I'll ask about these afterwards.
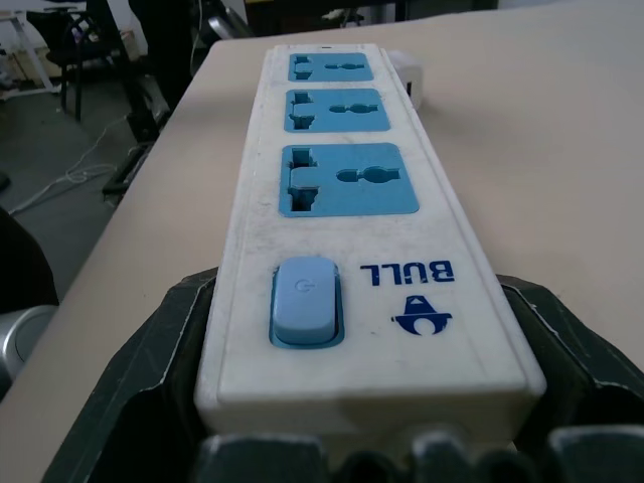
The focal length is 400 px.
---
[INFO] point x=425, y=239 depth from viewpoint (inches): 3.1
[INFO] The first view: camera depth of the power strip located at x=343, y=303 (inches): 2.7
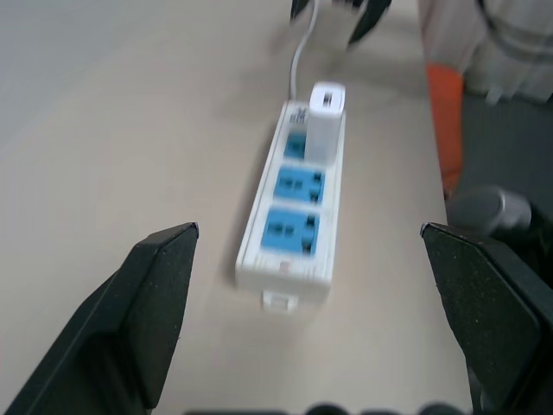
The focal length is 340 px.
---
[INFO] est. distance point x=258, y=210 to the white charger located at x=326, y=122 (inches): 2.9
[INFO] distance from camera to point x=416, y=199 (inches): 10.8
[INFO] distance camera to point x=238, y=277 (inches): 8.2
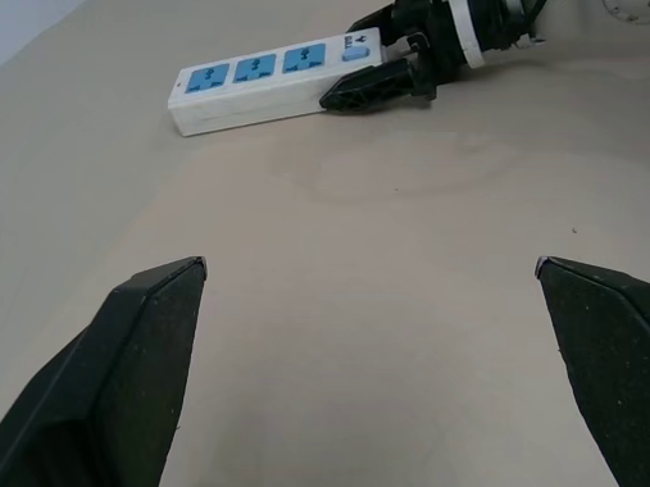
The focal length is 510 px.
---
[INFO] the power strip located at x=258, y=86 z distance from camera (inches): 15.4
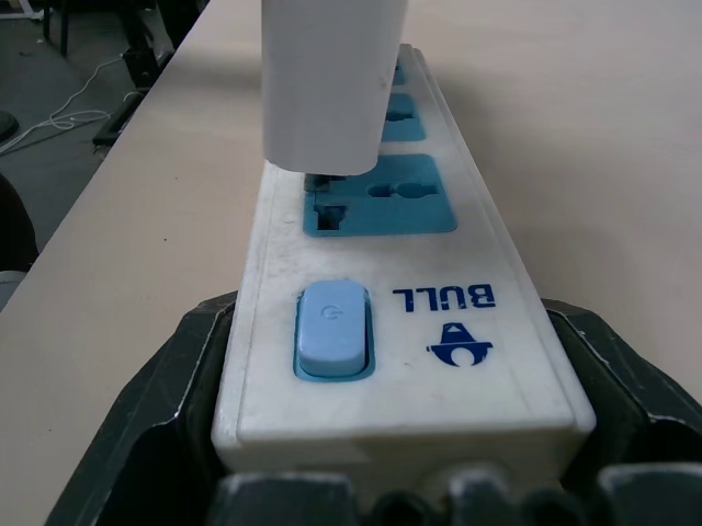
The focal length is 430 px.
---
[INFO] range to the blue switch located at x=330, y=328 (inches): 2.7
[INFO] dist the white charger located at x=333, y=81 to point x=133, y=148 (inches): 6.2
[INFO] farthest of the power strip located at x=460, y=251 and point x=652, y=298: point x=652, y=298
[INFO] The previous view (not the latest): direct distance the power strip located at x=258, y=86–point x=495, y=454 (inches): 11.9
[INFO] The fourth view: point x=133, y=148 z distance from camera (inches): 7.7
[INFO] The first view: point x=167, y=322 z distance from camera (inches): 2.6
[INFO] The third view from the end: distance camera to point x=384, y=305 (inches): 8.4
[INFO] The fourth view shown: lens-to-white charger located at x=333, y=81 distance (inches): 2.8
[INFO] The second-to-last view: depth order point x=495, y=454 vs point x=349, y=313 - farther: point x=349, y=313
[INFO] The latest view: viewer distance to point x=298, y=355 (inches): 2.6
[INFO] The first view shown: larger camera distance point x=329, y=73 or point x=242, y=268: point x=329, y=73
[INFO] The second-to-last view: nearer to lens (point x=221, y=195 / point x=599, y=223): point x=599, y=223
